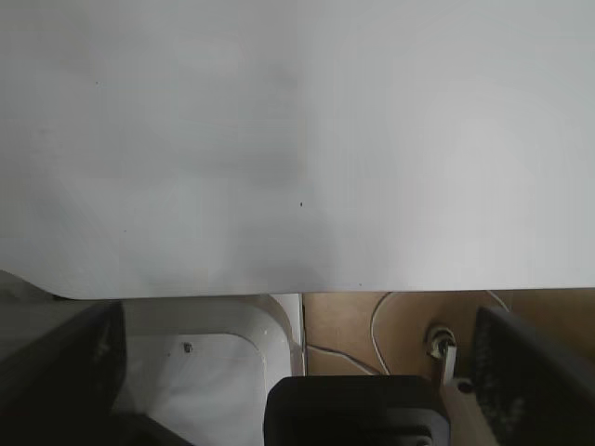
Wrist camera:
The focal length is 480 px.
Question: Compute the depth of point [20, 202] in camera coordinates. No need to be exact.
Answer: about 27 cm

Question: Okay, point [207, 277] versus point [106, 360]: which one's closer to the camera?
Answer: point [106, 360]

Question: I need the actual distance from point [318, 268] to point [106, 360], not the on-screen one. No need to be exact.
Answer: about 17 cm

Question: So how far away from us is point [561, 166] in this picture? No need to be exact.
Answer: about 25 cm

Question: Give me the depth of point [318, 268]. No need to be exact.
Answer: about 27 cm

Question: Distance of point [181, 32] from the lens? No need to be exact.
Answer: about 24 cm

Question: In three-dimensional space, how far apart are point [207, 277] and point [181, 32]? No need to be exact.
Answer: about 13 cm

Question: What's the z-distance of point [55, 159] from the camera? No need to be exact.
Answer: about 26 cm

